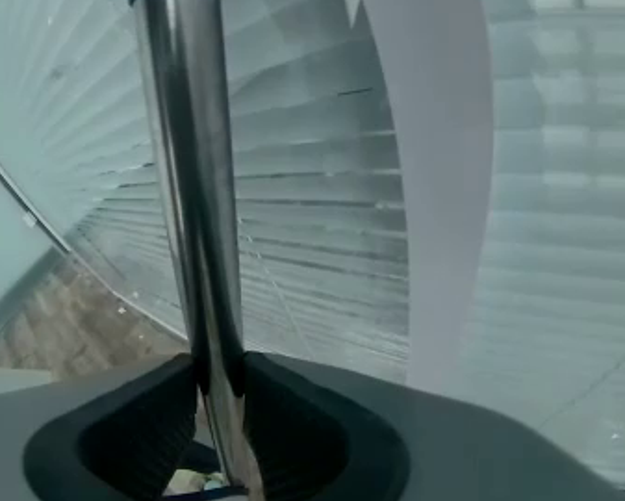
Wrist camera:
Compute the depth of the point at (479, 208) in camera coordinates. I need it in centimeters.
12.7
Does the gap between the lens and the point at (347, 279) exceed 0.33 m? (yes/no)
no
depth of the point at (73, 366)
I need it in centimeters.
77.4
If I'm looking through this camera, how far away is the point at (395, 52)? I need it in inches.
3.3
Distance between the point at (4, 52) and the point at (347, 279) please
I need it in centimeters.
44.3
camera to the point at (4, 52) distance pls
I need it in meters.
0.140
